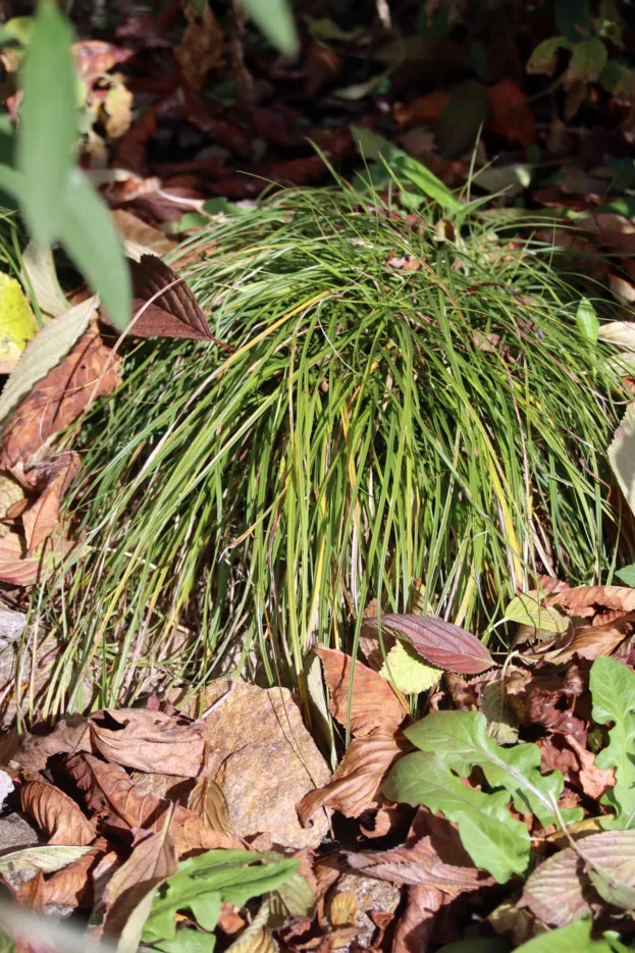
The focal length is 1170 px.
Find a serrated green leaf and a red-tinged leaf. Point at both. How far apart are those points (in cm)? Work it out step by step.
Serrated green leaf: pixel (492, 760), depth ≈ 59.3 cm
Red-tinged leaf: pixel (438, 642), depth ≈ 63.5 cm
Offset in the image plane ≈ 5.9 cm
Depth offset = 63.5 − 59.3 = 4.2 cm
Total distance = √(offset in the image plane² + depth offset²) = √(5.9² + 4.2²) = 7.2 cm
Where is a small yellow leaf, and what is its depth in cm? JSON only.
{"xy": [409, 670], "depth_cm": 64.7}
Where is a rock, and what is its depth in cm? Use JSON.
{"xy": [264, 760], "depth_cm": 64.4}
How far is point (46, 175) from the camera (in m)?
0.384
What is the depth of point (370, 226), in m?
0.830
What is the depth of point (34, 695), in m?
0.710
